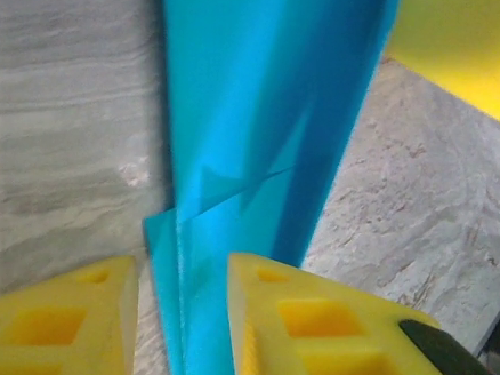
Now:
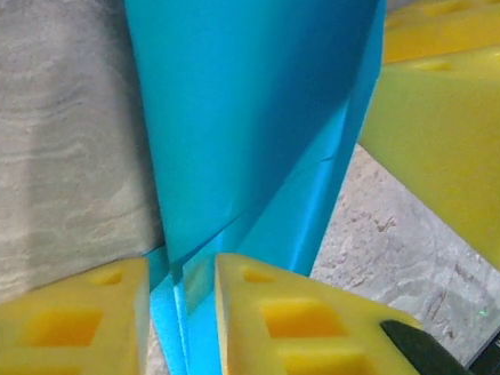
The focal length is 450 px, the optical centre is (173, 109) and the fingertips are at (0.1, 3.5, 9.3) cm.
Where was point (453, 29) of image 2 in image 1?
out of view
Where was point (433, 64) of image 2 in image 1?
out of view
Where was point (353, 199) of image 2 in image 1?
[384, 127]
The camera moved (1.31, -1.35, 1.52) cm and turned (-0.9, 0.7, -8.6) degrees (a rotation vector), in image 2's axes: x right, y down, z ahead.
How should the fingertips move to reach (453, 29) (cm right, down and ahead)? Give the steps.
Match in image 1: out of view, so can't triangulate
Estimated depth ≈ 10.1 cm
Right of the camera = (x - centre x) × depth / focal length = (453 - 173) × 10.1 / 450 = 6.3 cm
Down from the camera = (y - centre y) × depth / focal length = (29 - 109) × 10.1 / 450 = -1.8 cm
Offset = (right, down, depth) - fingertips = (6.3, -1.8, 10.1) - (0.1, 3.5, 9.3) = (6.2, -5.3, 0.8) cm
Between the fingers? no
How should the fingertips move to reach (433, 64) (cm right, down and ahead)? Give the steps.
Match in image 1: out of view, so can't triangulate
Estimated depth ≈ 8.3 cm
Right of the camera = (x - centre x) × depth / focal length = (433 - 173) × 8.3 / 450 = 4.8 cm
Down from the camera = (y - centre y) × depth / focal length = (64 - 109) × 8.3 / 450 = -0.8 cm
Offset = (right, down, depth) - fingertips = (4.8, -0.8, 8.3) - (0.1, 3.5, 9.3) = (4.7, -4.3, -1.0) cm
Between the fingers? no
